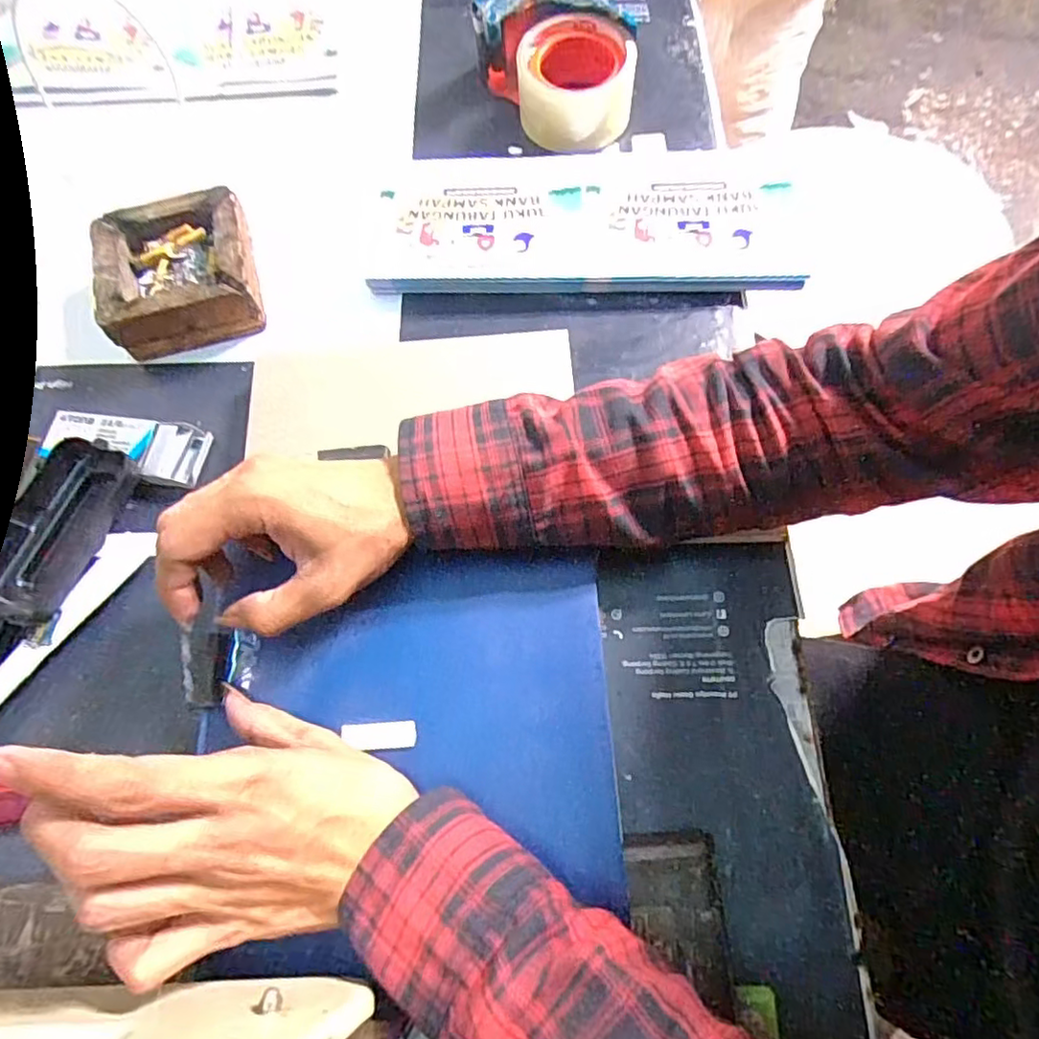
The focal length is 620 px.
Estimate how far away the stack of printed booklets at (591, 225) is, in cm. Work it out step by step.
Endpoints: (368, 225), (811, 213)
Physical size ≈ 31.4 cm
Size in the image = √((811 - 368)² + (225 - 213)²) = 443 px
Distance = focal length · physical size / size in the image = 620 · 31.4 / 443 = 43.9 cm
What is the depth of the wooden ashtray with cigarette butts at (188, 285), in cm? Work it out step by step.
Endpoints: (92, 293), (254, 254)
Physical size ≈ 11.3 cm
Size in the image = √((254 - 92)² + (293 - 254)²) = 167 px
Distance = focal length · physical size / size in the image = 620 · 11.3 / 167 = 42.0 cm
